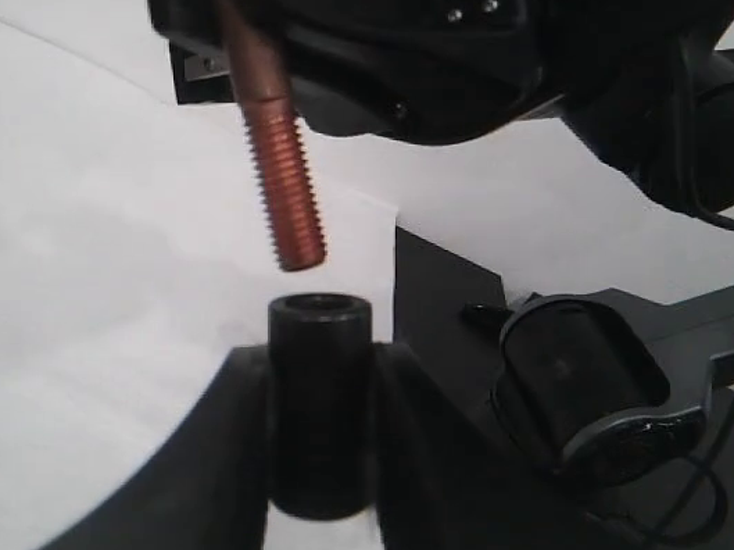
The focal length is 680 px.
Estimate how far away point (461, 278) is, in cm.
69.3
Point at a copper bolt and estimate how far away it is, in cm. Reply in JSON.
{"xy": [279, 149], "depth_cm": 12.4}
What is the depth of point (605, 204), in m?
0.66
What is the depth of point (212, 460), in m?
0.08
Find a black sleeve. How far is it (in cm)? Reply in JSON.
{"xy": [319, 454], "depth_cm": 10.6}
